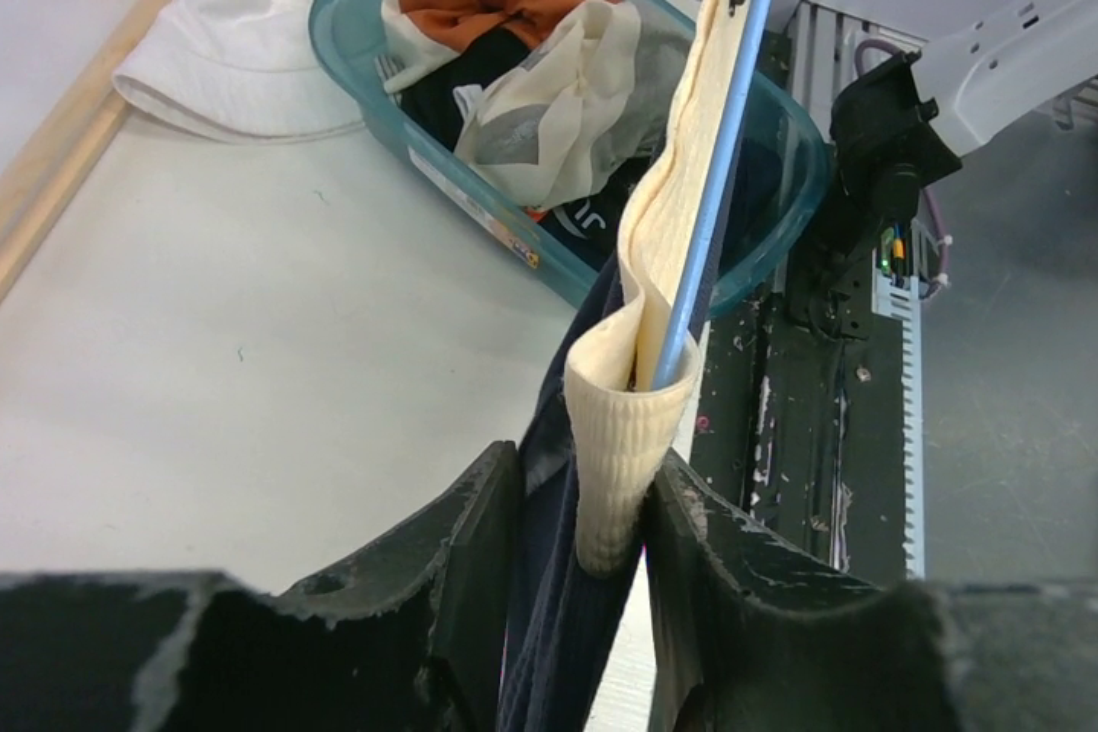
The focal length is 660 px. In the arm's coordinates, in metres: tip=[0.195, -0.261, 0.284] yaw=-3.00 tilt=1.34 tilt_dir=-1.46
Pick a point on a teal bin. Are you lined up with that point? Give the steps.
Teal bin: pixel (345, 54)
Where the gripper would land if lowered vertically: (578, 450)
Gap right in the image: about -0.143 m
Gap up in the image: about 0.353 m
Image right, in the arm's axes = (cos(yaw), sin(yaw)) = (cos(-3.00), sin(-3.00)) = (-0.990, -0.141)
Image up, in the arm's axes = (-sin(yaw), cos(yaw)) = (0.141, -0.990)
Move = gap right * image right + gap up * image up = -0.143 * (-0.990, -0.141) + 0.353 * (0.141, -0.990) = (0.191, -0.329) m
Target = tip + move = (0.195, -0.261) + (0.191, -0.329) = (0.386, -0.590) m
Length of the move = sqrt(0.191^2 + (-0.329)^2) = 0.380 m
Lined up (within 0.02 m)? 0.380 >= 0.02, so no
